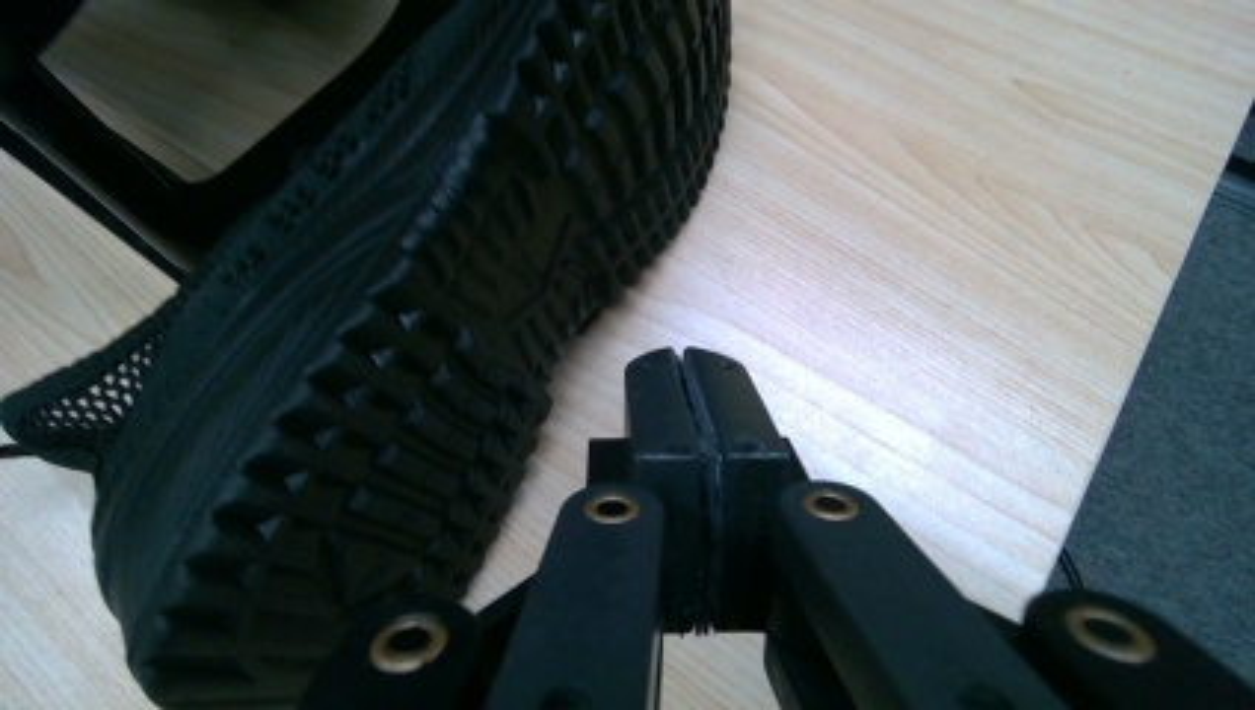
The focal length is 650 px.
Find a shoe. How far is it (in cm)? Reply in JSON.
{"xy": [297, 424], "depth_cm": 11.6}
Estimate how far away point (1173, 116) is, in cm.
24.7
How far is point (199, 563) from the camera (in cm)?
10.9
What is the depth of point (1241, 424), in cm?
87.1
